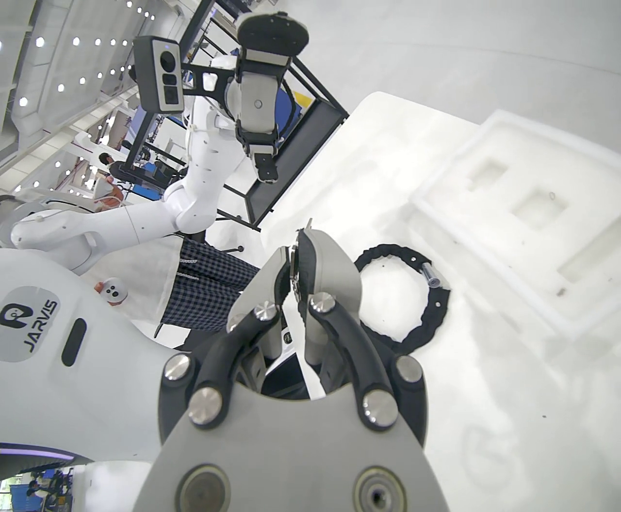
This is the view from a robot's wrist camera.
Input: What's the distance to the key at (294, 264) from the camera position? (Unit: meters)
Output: It's 0.120 meters away.
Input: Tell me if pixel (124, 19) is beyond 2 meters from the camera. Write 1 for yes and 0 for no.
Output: 1
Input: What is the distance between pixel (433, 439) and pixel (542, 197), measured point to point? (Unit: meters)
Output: My estimate is 0.374 meters.
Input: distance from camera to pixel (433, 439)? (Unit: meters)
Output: Approximately 0.316 meters.
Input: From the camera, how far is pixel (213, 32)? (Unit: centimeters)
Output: The depth is 339.3 centimeters.
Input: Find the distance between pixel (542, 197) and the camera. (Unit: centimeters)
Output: 28.8 centimeters.
